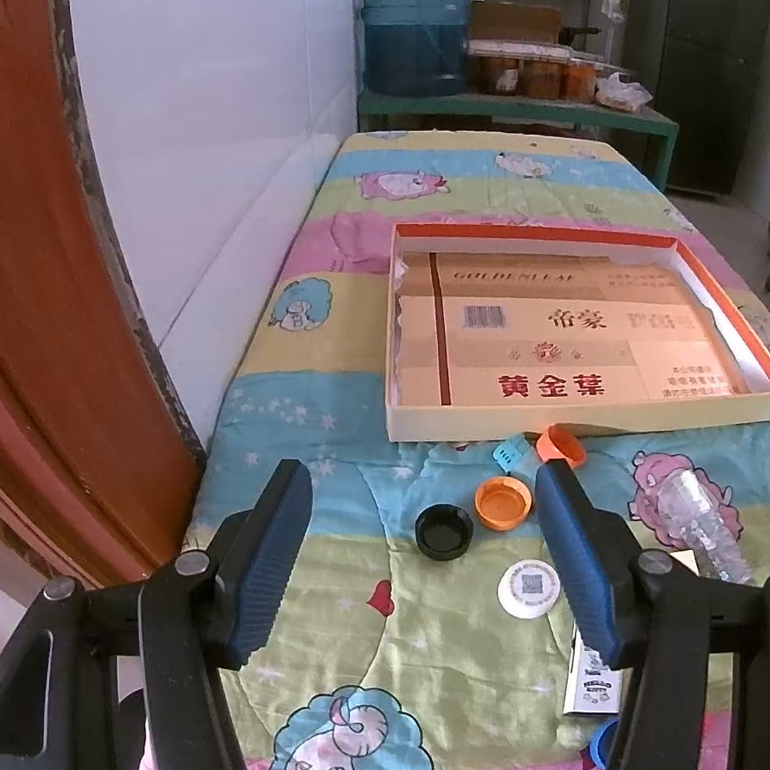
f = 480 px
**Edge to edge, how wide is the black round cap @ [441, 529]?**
0.030 meters

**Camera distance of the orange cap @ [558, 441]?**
0.271 meters

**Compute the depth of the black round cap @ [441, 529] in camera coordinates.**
0.240 meters

